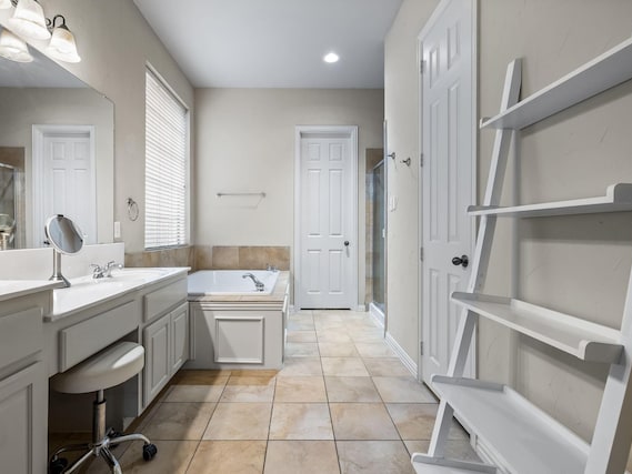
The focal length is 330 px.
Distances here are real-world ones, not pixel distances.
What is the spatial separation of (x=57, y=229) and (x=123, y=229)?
0.81 metres

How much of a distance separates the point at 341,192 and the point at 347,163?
38cm

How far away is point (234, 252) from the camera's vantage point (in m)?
4.14

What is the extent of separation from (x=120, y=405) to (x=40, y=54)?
5.81 ft

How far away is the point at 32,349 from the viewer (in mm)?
933

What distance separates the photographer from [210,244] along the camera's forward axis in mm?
4142

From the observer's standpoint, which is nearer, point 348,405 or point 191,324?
point 348,405

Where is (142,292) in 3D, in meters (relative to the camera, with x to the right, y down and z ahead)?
(-0.89, 0.28, 1.67)

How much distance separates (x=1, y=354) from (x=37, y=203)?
39.6 inches

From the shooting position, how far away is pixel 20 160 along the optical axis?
1462 mm

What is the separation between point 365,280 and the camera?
14.0 feet

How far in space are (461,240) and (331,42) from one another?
7.96ft

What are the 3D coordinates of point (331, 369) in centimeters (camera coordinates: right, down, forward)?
(11, 99, 252)

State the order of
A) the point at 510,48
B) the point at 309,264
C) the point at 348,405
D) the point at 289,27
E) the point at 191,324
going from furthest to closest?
the point at 309,264, the point at 289,27, the point at 191,324, the point at 348,405, the point at 510,48

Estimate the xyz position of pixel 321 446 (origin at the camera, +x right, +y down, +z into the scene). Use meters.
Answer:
(0.02, 1.01, 1.61)

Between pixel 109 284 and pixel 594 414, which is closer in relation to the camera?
pixel 594 414

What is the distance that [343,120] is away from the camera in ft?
13.8

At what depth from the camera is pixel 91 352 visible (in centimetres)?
123

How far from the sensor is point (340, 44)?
324cm

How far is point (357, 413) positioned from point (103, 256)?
1.83m

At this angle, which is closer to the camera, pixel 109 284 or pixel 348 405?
pixel 109 284

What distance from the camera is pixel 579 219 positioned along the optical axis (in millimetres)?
1049

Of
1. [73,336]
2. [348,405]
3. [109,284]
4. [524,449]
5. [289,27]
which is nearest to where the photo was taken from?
[524,449]
